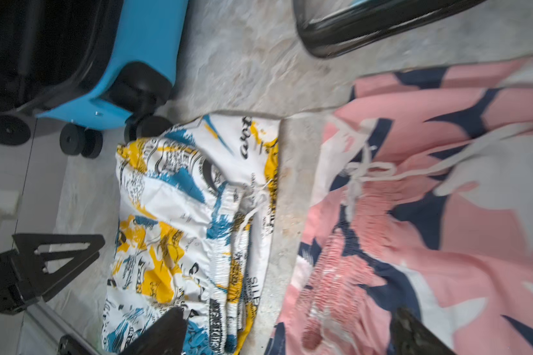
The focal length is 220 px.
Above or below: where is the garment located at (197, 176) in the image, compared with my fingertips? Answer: The garment located at (197, 176) appears above the fingertips in the image.
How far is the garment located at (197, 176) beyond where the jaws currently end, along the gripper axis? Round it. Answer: About 7 in, forward only.
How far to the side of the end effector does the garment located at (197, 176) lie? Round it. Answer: Around 4 in to the left.
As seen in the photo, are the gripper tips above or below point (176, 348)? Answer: In the photo, the gripper tips are above point (176, 348).
